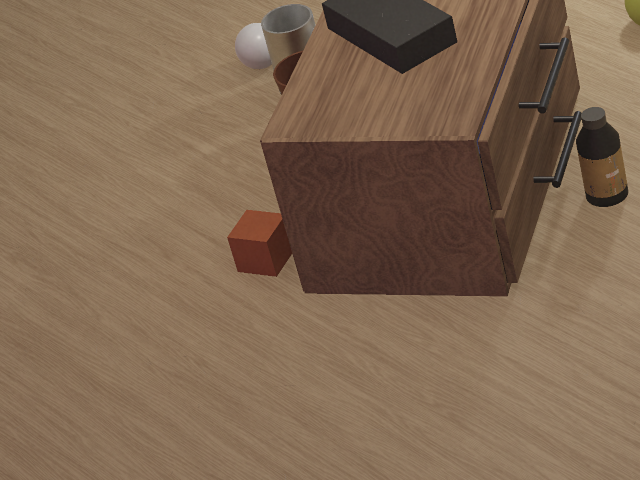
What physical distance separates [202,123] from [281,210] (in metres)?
0.468

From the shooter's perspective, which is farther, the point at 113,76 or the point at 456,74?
the point at 113,76

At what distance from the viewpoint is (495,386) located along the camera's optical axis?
2618 mm

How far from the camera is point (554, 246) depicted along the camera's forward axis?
110.13 inches

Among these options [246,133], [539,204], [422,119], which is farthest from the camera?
[246,133]

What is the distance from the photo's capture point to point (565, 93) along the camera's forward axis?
9.707 ft

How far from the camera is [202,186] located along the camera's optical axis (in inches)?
120.64

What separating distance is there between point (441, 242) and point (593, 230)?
21.4 centimetres

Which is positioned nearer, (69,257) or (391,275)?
(391,275)

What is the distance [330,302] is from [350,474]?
1.033 feet

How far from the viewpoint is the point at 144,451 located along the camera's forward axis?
2662 millimetres

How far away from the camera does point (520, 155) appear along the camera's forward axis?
109.09 inches

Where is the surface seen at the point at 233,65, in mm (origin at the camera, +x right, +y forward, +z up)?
(-126, 3289, 254)

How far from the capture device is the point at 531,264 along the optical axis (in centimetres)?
277.9

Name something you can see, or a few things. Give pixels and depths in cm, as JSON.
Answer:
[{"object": "box", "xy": [392, 29], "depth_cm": 275.1}, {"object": "ball", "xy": [252, 47], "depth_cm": 322.0}]

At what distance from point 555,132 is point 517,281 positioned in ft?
0.861

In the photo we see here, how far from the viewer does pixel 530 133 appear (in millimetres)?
2802

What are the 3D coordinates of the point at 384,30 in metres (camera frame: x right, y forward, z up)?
(0.079, 2.753, 0.255)
